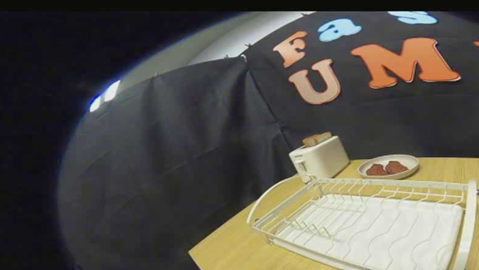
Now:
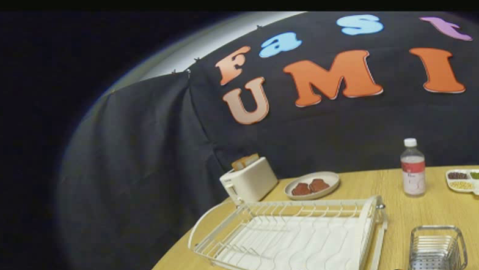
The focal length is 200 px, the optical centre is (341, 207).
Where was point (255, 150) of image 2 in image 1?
[325, 130]
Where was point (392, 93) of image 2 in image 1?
[468, 81]
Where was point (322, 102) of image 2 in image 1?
[397, 85]
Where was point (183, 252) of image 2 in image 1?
[239, 228]
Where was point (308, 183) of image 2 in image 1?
[384, 164]
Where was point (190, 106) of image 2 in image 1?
[254, 87]
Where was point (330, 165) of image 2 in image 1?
[405, 149]
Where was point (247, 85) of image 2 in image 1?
[314, 66]
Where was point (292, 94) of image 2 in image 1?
[365, 76]
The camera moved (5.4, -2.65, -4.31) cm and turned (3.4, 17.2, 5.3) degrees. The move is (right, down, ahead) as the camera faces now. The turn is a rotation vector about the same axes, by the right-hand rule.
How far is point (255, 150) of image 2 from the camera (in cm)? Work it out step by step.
Match in image 1: (325, 130)
Lens distortion: too large to triangulate
Depth ≈ 93.3 cm
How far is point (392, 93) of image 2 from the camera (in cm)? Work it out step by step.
Match in image 1: (468, 81)
Lens distortion: too large to triangulate
Depth ≈ 59.1 cm
